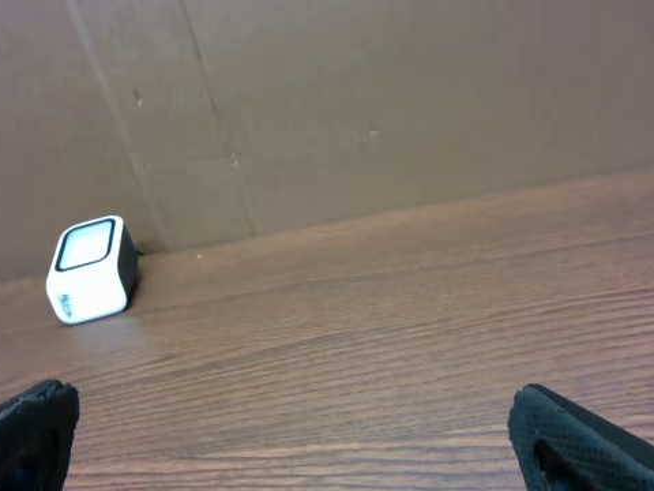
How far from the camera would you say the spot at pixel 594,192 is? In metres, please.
The spot at pixel 594,192 sits about 0.551 m away.

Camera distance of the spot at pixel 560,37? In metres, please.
Estimated at 0.527 m.

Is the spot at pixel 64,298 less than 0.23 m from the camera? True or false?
false

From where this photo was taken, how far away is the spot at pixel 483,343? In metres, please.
Looks like 0.363 m.

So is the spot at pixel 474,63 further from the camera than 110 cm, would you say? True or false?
false

